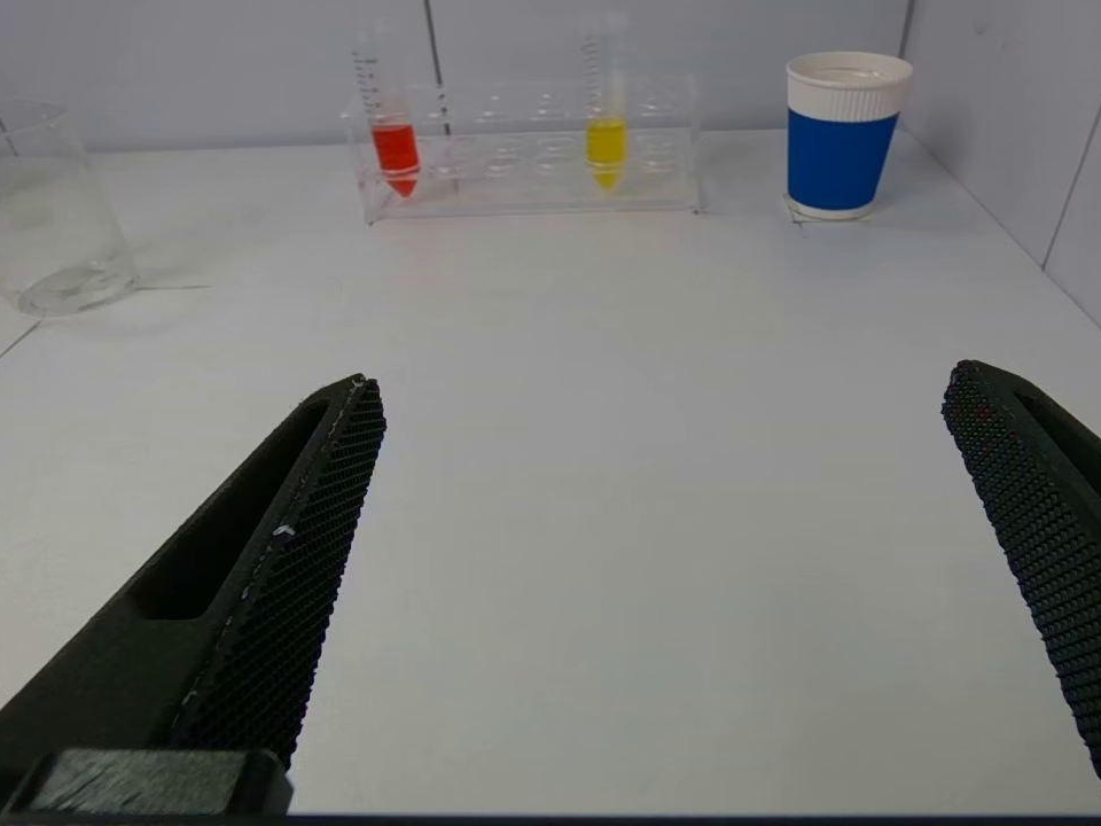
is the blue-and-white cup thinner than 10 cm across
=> yes
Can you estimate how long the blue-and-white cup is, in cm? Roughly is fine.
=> ~11 cm
